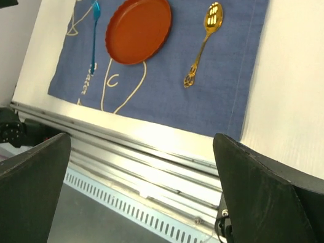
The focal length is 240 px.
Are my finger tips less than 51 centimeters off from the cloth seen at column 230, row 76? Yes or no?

Yes

